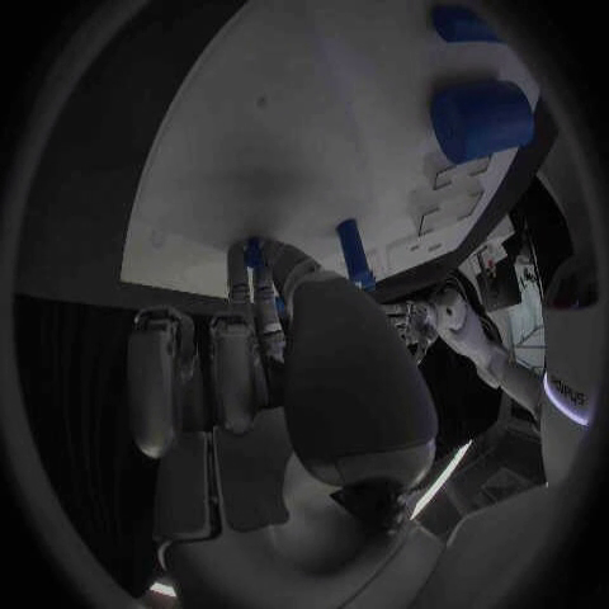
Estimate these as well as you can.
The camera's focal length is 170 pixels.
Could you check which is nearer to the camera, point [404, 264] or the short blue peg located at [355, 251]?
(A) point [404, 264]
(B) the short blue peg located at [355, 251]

B

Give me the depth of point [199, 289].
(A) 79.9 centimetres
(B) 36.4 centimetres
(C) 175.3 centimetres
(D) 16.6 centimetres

D

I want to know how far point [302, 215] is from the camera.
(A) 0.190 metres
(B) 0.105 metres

B

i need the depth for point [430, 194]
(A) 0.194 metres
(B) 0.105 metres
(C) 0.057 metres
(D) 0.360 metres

B

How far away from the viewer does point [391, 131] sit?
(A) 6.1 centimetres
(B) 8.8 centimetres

A

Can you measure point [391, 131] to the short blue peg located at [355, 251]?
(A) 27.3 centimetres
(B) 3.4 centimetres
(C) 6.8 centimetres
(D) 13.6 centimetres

C

